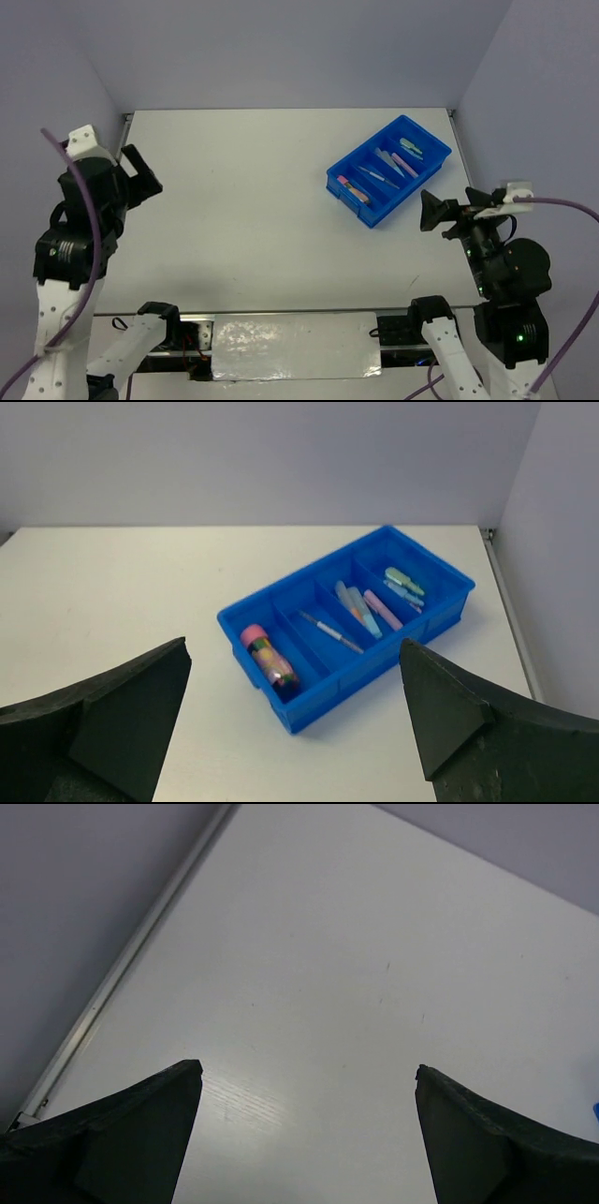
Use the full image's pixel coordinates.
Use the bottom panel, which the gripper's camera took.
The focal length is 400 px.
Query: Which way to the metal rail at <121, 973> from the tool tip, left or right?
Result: Pretty sure it's left.
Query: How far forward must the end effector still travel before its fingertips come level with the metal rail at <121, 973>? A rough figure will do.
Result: Around 0.28 m forward.
